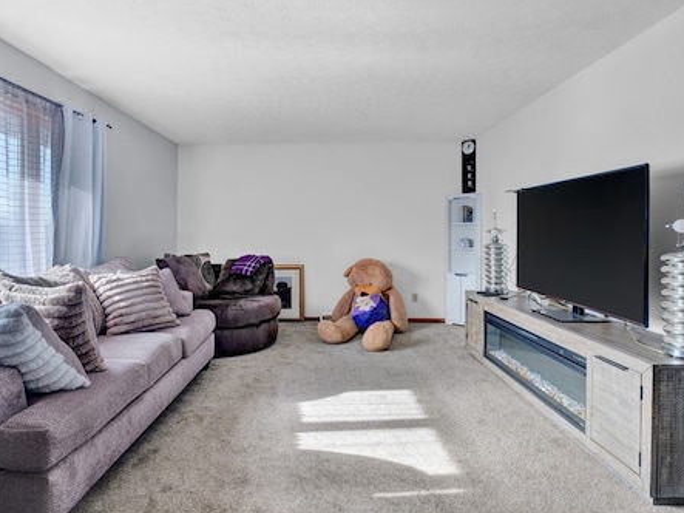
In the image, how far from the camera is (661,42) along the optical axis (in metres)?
2.35

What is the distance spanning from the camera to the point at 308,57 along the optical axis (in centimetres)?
271

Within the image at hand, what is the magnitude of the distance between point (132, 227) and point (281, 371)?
223 centimetres

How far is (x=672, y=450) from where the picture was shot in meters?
1.84

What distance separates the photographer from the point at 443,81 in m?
3.22

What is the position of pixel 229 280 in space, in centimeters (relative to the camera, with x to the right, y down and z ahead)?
(-125, 26, 442)

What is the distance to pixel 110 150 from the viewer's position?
3.67 metres

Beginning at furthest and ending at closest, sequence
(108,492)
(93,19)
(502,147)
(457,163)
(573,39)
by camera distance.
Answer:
(457,163) → (502,147) → (573,39) → (93,19) → (108,492)

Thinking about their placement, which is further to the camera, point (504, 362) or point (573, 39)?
point (504, 362)

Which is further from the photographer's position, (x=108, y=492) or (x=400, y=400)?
(x=400, y=400)

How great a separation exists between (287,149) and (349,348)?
109 inches

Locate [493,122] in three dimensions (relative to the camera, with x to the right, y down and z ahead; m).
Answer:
(1.64, -1.47, 4.50)

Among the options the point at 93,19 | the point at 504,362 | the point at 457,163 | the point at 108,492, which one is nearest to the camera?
the point at 108,492

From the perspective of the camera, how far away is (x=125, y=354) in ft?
7.39

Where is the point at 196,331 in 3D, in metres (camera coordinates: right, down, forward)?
(-1.11, 0.56, 3.04)

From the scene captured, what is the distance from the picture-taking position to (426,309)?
5.47 meters

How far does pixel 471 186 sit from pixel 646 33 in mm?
2830

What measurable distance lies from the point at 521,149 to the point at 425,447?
3.00 metres

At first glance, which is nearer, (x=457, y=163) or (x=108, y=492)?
(x=108, y=492)

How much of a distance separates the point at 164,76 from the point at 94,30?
727mm

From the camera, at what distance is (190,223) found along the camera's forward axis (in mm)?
5394

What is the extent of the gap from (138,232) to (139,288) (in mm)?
1695

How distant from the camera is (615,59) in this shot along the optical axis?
271 cm
